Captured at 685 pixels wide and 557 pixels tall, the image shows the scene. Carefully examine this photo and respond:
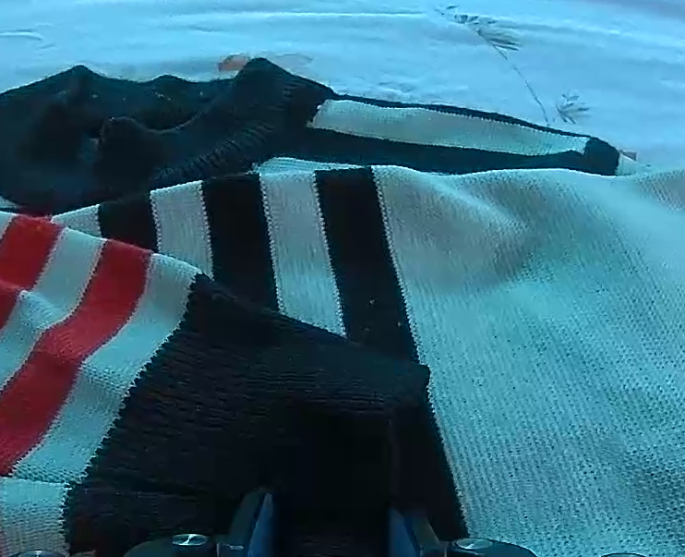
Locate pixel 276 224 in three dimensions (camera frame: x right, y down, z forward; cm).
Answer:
(-2.2, -1.8, 22.5)

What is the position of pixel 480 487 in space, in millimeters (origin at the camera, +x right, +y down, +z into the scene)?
(34, 50, 160)

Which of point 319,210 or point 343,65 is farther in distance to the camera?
point 343,65

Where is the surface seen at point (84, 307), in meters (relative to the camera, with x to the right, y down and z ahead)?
(-0.078, 0.008, 0.198)

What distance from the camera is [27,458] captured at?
0.516 feet

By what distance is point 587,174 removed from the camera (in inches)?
9.35

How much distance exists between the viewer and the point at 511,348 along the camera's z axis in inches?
7.46

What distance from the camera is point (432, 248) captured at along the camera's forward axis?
21.9cm

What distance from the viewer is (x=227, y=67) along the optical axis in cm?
33.1

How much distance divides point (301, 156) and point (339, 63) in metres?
0.089

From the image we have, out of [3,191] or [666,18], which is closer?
[3,191]

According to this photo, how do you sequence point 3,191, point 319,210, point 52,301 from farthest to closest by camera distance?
1. point 3,191
2. point 319,210
3. point 52,301

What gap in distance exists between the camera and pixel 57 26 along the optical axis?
38.5 centimetres

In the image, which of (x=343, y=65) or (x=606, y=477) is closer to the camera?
(x=606, y=477)

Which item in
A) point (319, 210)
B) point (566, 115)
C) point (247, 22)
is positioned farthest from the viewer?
point (247, 22)

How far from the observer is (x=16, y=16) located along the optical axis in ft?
1.319

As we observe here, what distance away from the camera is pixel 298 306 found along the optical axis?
20.6 centimetres

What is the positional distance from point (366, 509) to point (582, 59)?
287mm

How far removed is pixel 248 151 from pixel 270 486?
152 mm

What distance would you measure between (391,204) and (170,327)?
8.2 centimetres

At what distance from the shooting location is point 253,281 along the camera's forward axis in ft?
0.706

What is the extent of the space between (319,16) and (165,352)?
25.7 centimetres

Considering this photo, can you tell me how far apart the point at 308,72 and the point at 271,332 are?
181 millimetres
